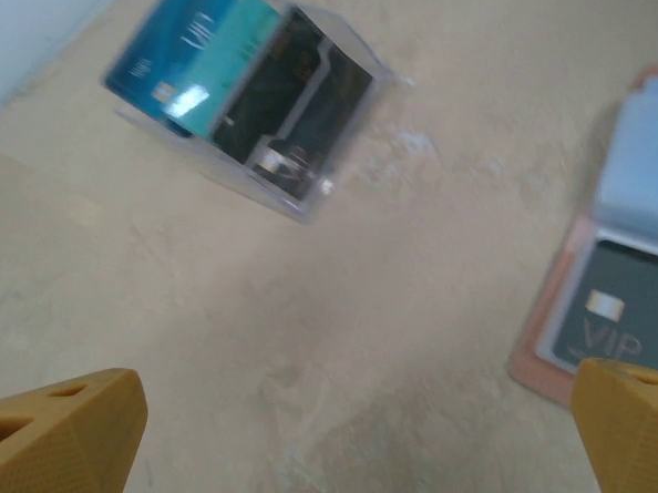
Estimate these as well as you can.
**Question:** Working leftmost-first in the camera view, which should be grasped before the other, the blue credit card located at <178, 30> or the dark credit card located at <638, 309>?
**Answer:** the blue credit card

**Question:** Suppose each object is pasted where the other one was. Is the dark credit card located at <638, 309> now to the left or right of the pocketed VIP card located at <203, 89>?
**Answer:** left

**Question:** In a depth map from this camera where larger values mean farther, would the blue credit card located at <178, 30> have a smaller value than the dark credit card located at <638, 309>?
**Answer:** no

**Question:** Using top-left origin pixel coordinates, which of the pocketed VIP card located at <203, 89> or the dark credit card located at <638, 309> has the maximum vertical coordinate?
**Answer:** the dark credit card

**Question:** Measured horizontally, which side edge of the photo is a shorter distance from the pocketed VIP card located at <203, 89>: left or right?
**Answer:** left

**Question:** If an editor dragged the two together until they overlapped, respecting occlusion by depth, which of the dark credit card located at <638, 309> or the blue credit card located at <178, 30> would get covered?
**Answer:** the blue credit card

